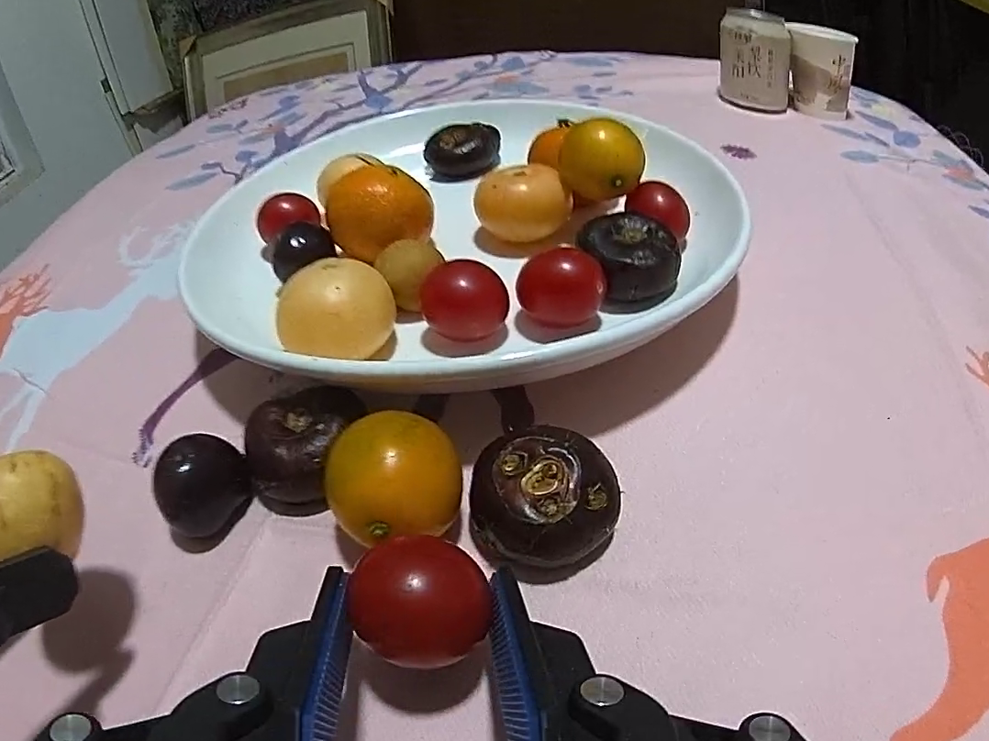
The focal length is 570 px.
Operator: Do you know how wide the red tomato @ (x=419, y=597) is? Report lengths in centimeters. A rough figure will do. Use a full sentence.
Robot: The red tomato @ (x=419, y=597) is roughly 3 cm across.
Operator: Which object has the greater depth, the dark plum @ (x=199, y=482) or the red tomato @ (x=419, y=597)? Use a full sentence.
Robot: In this photo, of the dark plum @ (x=199, y=482) and the red tomato @ (x=419, y=597), the more distant one is the dark plum.
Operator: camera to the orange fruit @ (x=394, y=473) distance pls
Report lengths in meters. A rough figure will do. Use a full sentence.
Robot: The depth of the orange fruit @ (x=394, y=473) is 0.14 m.
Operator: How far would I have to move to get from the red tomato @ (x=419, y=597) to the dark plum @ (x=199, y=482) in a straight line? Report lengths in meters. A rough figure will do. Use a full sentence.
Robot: distance from the red tomato @ (x=419, y=597) to the dark plum @ (x=199, y=482) is roughly 0.09 m
